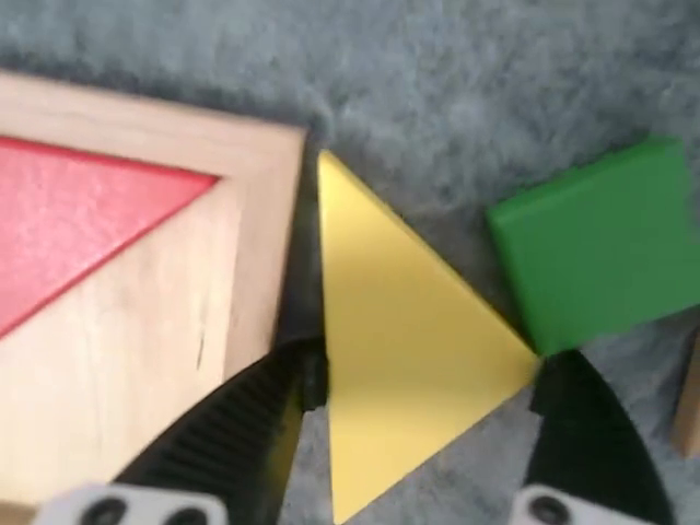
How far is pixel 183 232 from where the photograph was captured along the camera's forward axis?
10.3 cm

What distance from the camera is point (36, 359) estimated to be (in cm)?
11.5

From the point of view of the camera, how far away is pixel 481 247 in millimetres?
108

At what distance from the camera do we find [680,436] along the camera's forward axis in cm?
12.2

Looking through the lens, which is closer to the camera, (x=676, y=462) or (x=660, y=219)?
(x=660, y=219)

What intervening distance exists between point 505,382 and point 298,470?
0.196 feet

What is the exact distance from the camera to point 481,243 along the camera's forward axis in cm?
10.8

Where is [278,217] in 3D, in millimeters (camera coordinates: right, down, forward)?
(-13, -8, 96)

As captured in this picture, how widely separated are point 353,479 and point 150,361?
0.058m

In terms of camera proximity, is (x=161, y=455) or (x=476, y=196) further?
(x=476, y=196)

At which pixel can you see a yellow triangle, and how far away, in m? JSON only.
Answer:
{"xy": [405, 362], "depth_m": 0.111}

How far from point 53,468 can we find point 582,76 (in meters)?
0.154

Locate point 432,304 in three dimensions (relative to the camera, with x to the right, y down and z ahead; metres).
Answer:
(0.019, 0.010, 0.105)

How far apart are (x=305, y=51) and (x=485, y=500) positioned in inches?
4.77

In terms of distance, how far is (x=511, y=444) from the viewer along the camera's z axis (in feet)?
0.420

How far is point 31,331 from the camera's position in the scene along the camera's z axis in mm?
113

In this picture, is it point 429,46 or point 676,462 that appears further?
point 676,462

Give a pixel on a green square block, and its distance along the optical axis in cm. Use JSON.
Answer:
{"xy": [602, 252], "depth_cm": 9.9}

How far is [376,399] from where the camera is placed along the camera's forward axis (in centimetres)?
11.5
